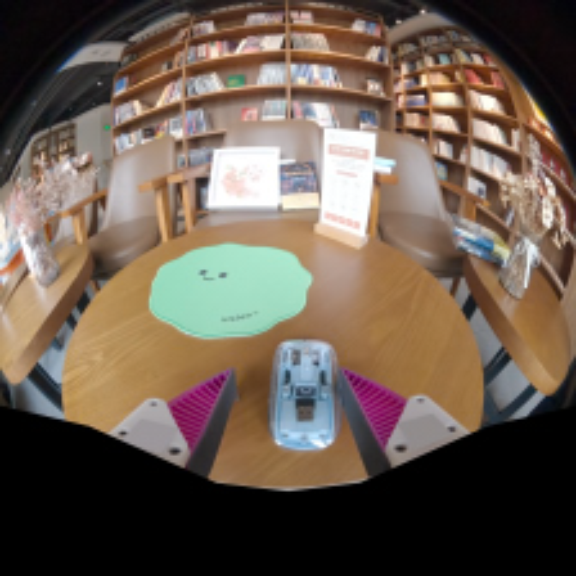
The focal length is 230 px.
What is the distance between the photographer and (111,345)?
0.217 metres

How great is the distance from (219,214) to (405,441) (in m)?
0.890

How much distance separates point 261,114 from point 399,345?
7.128 ft

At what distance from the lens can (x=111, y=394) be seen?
16.5 centimetres

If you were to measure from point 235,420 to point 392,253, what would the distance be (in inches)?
15.14

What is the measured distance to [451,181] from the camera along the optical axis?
6.774 ft

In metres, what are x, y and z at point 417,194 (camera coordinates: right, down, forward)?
(0.645, -0.463, 0.914)

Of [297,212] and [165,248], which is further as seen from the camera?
[297,212]

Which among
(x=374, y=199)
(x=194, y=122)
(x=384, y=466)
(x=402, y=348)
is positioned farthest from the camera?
(x=194, y=122)

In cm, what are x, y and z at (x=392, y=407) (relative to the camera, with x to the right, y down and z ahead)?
(5.4, 6.2, 9.5)

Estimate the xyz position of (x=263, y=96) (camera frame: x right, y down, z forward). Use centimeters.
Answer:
(-22.3, -172.2, 145.7)

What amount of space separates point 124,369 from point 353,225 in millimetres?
435

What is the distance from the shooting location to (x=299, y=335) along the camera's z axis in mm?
250

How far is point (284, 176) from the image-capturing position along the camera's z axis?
0.855 m

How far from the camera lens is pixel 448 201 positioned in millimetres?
2132

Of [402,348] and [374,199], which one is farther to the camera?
[374,199]

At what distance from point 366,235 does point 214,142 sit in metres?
1.998

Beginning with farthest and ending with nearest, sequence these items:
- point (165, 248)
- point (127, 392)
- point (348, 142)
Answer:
point (165, 248) → point (348, 142) → point (127, 392)

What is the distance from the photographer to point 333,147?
34.8cm

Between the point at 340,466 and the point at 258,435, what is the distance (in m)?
0.076

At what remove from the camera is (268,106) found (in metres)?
1.369

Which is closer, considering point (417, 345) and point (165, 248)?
point (417, 345)

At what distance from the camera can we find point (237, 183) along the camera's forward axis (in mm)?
856
